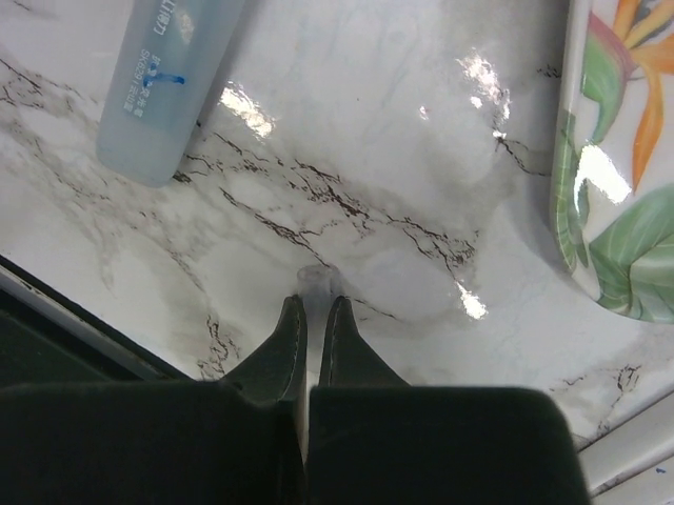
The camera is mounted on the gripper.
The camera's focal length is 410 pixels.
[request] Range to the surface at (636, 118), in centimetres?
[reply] ~11.5 cm.
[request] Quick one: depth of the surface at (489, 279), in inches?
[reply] ~5.7 in.
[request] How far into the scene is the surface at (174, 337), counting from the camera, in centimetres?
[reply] ~16.2 cm.
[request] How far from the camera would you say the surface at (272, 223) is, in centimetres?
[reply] ~13.9 cm.
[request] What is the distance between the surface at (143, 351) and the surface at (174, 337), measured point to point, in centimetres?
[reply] ~1.8 cm.
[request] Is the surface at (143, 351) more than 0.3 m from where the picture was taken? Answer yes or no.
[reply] No.
